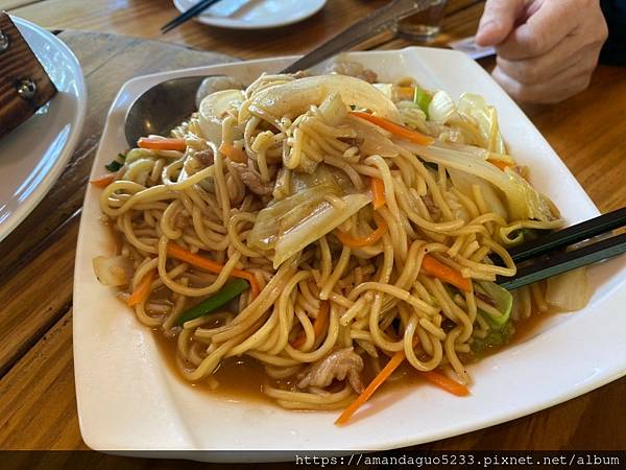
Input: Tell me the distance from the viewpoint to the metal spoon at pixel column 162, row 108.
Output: approximately 44 cm
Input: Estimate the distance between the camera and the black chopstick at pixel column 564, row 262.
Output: approximately 33 cm
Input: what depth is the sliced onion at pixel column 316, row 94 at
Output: approximately 35 cm
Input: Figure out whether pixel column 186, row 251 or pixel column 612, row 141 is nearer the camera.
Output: pixel column 186, row 251
